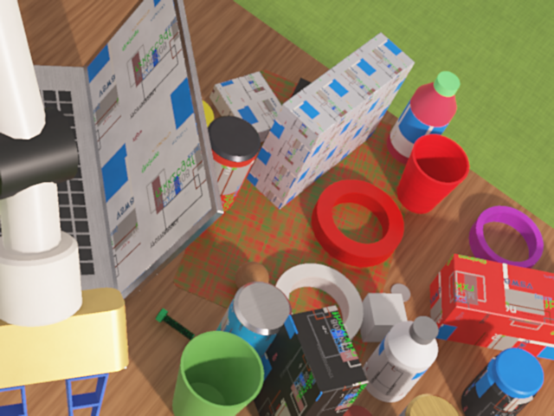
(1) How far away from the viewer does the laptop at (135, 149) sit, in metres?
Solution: 1.64
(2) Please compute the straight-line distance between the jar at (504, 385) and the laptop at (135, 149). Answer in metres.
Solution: 0.50
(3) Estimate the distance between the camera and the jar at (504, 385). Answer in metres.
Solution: 1.60
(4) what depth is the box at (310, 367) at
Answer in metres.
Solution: 1.46
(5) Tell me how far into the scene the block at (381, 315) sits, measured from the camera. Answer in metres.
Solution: 1.67
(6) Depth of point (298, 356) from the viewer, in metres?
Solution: 1.48
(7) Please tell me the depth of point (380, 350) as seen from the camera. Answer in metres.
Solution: 1.62
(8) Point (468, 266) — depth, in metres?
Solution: 1.70
